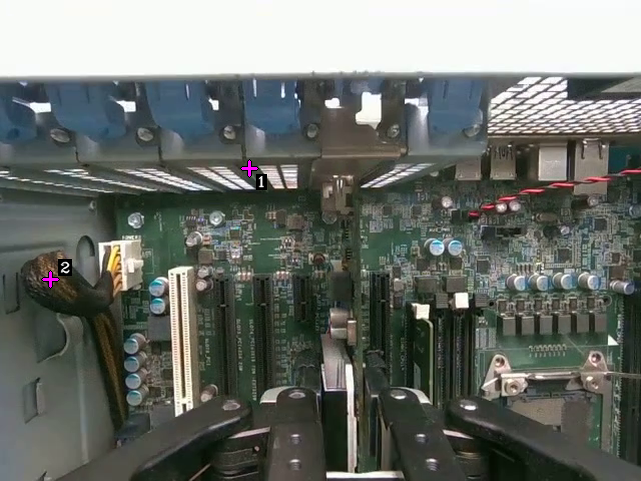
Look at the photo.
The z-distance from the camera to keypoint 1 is 117 mm.
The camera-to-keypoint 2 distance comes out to 137 mm.
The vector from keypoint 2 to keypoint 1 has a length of 84 mm.
